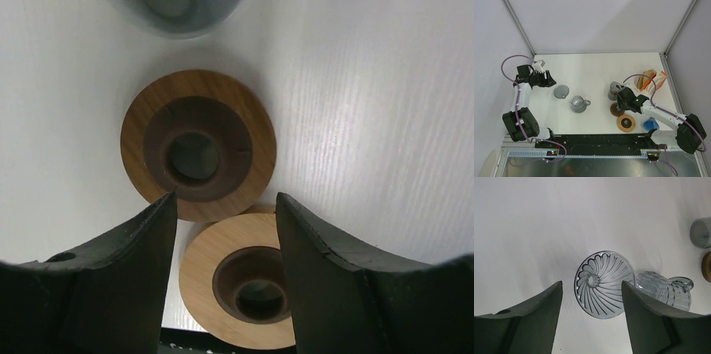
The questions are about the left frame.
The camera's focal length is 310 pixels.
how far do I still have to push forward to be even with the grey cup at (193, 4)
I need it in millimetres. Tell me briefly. Close to 104 mm.
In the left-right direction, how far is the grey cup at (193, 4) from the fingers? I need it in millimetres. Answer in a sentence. I'd say 16 mm to the left.
